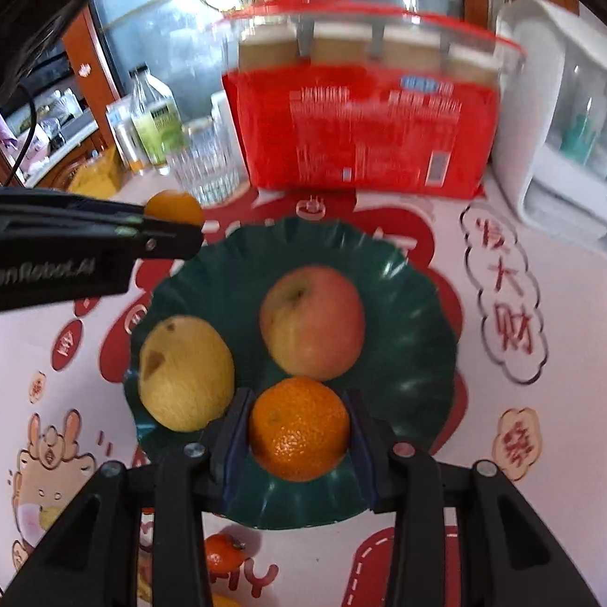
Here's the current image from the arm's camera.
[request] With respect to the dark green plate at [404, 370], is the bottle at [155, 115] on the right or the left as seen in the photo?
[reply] Left.
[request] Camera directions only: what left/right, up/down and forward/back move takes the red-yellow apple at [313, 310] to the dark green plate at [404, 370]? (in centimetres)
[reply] Right 6.2 centimetres, down 3.8 centimetres, forward 2.7 centimetres.
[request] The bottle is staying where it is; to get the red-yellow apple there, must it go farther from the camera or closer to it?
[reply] Farther.
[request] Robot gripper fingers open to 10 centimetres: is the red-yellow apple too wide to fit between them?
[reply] No.
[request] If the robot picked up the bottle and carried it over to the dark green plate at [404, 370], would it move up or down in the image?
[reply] Down.
